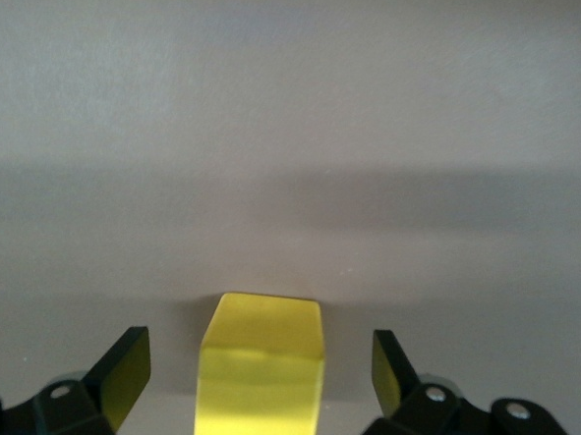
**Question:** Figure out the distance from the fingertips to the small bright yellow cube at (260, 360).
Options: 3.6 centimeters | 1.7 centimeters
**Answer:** 1.7 centimeters

